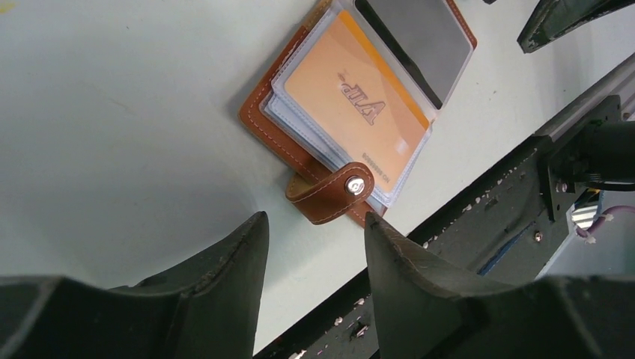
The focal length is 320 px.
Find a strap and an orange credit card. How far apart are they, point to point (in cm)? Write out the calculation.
Strap: pixel (323, 200), depth ~ 15.2 cm
Orange credit card: pixel (342, 85), depth ~ 16.0 cm
Difference across the image ~ 5.7 cm
Depth difference = 16.0 - 15.2 = 0.8 cm
Total distance = sqrt(difference across the image**2 + depth difference**2) = sqrt(5.7**2 + 0.8**2) = 5.8 cm
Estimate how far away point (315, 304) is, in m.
0.18
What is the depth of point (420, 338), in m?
0.07
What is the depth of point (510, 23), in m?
0.26
